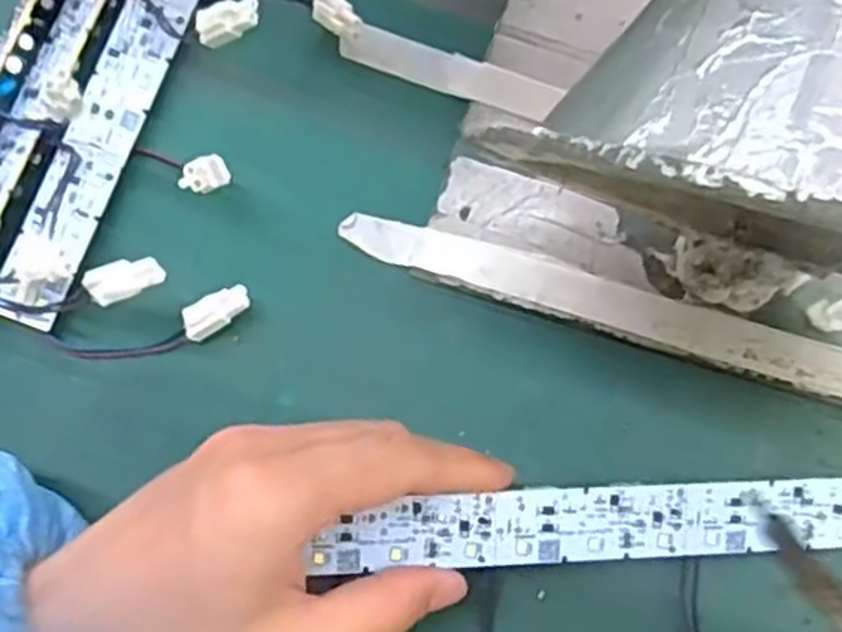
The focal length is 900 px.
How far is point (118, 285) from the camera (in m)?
0.286
